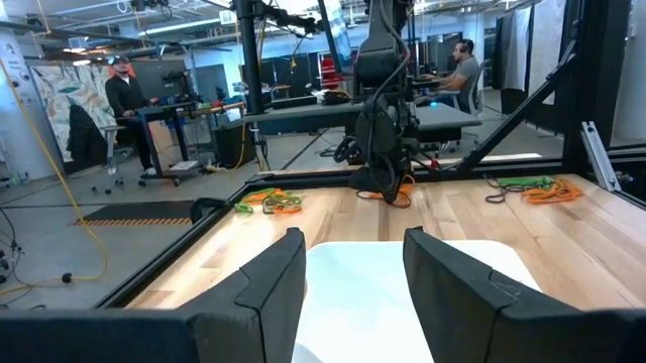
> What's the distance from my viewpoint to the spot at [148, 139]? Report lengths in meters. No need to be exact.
Approx. 3.86 m.
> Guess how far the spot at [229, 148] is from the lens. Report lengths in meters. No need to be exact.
Approx. 4.42 m.
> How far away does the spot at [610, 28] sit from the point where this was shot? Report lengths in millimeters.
Approx. 586 mm.
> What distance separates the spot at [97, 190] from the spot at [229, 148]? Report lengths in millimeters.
Approx. 1745 mm.
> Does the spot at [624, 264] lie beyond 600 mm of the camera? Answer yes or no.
No.
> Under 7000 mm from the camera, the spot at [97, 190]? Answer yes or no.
Yes.
